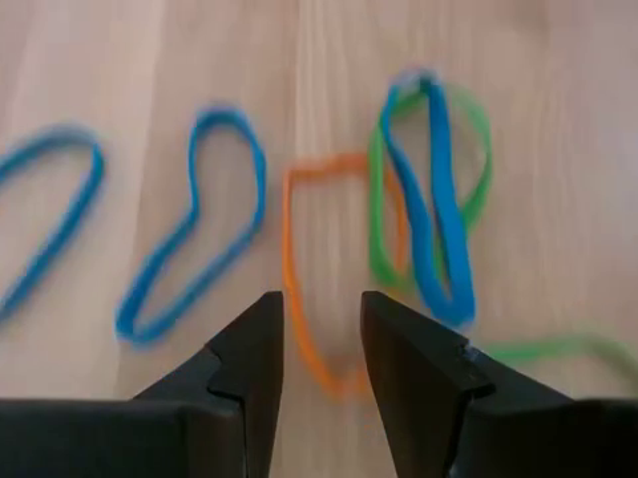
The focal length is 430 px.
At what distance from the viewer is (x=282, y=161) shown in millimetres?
137

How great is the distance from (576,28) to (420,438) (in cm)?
16.0

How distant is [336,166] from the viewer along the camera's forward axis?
5.47 inches

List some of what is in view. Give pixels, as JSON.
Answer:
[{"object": "orange band", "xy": [295, 252]}]

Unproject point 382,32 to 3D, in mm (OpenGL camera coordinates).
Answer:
(22, 73, -154)

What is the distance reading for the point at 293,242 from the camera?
13.1 centimetres

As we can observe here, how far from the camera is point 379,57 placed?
0.497 feet

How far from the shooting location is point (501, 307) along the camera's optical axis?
134 mm

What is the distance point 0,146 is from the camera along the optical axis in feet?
0.42

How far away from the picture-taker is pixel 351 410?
12.1cm

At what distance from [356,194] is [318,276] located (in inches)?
1.15

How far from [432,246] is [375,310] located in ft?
0.14

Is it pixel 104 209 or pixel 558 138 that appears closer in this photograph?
pixel 104 209

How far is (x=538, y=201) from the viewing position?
0.14 m

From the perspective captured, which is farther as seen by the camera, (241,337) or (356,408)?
(356,408)

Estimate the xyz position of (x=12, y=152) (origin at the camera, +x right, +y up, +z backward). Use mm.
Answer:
(-96, 27, -128)

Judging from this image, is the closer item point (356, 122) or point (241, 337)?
point (241, 337)

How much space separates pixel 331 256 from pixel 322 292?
0.01 metres
